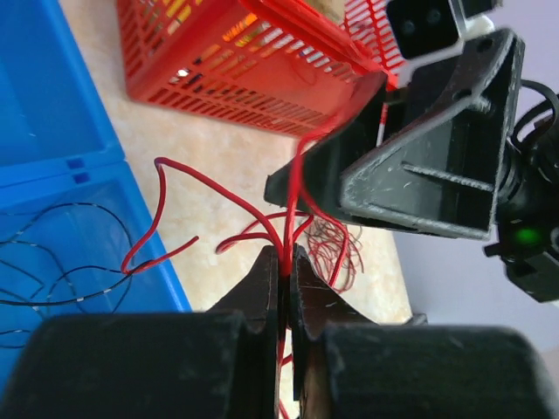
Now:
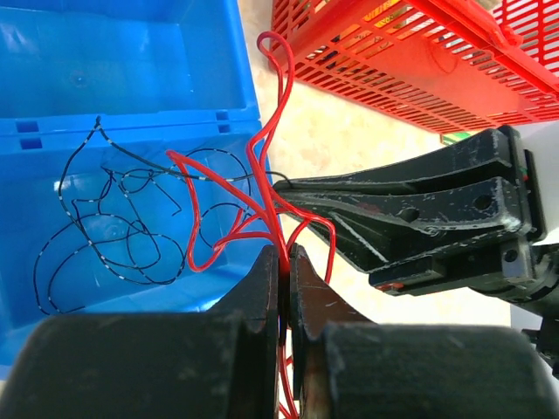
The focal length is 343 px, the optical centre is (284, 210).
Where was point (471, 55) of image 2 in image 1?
[331, 67]
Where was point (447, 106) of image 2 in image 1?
[318, 116]
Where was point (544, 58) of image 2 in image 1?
[387, 65]
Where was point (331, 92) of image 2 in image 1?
[203, 115]
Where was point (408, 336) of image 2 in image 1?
on the gripper
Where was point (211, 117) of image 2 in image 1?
[62, 167]
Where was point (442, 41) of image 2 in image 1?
[303, 56]
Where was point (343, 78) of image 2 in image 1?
[214, 100]
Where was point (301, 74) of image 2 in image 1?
[167, 101]
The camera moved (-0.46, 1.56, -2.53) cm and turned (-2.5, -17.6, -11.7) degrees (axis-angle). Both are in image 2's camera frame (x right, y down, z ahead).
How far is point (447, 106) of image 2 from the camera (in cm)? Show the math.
In image 1: (318, 116)
Lens distortion: small
With the camera's turn undone = (318, 116) rotated by (2.5, 17.6, 11.7) degrees = (455, 111)
Parallax in x = 455 − 447 = 8 px, too small to triangulate
Estimated depth ≈ 48.9 cm
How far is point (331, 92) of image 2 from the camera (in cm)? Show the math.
In image 1: (203, 115)
Lens distortion: small
With the camera's turn undone = (203, 115) rotated by (2.5, 17.6, 11.7) degrees = (331, 97)
Parallax in y = 97 − 92 = 5 px, too small to triangulate
Estimated depth ≈ 48.6 cm
